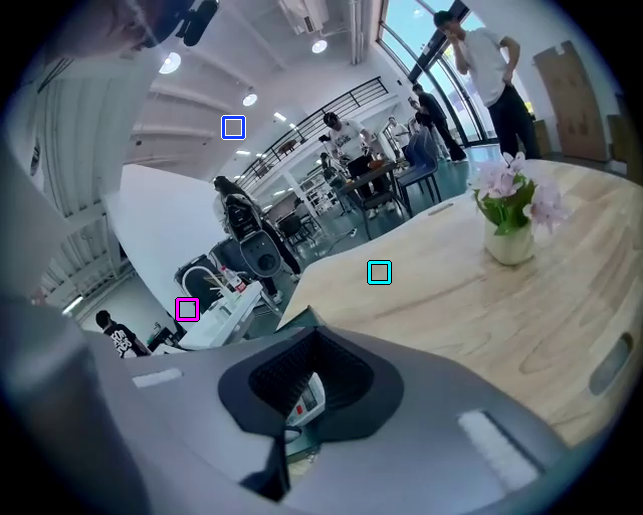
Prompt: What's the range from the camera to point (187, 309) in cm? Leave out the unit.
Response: 143.9

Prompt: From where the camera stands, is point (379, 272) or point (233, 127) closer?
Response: point (379, 272)

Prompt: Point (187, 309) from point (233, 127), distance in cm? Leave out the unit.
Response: 702.6

